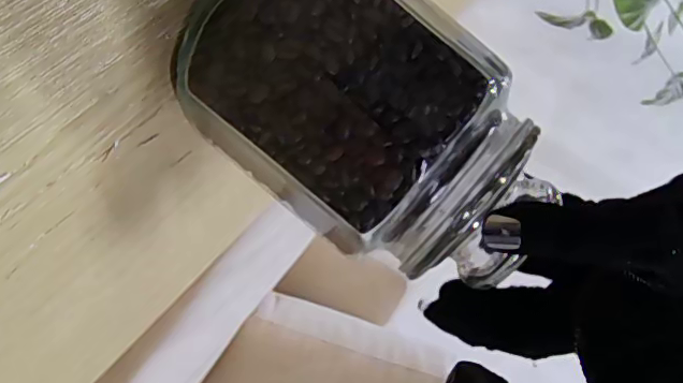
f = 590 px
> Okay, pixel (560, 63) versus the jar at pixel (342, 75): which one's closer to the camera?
The jar at pixel (342, 75) is nearer.
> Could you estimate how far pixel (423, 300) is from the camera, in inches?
That's 24.4 in.
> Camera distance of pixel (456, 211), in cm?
Roughly 25.4 cm from the viewpoint.
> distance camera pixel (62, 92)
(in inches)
Roughly 8.7 in from the viewpoint.
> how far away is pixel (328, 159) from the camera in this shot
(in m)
The camera is 0.249 m from pixel (328, 159).
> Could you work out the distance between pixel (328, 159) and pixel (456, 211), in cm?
Somewhere around 6.0 cm.
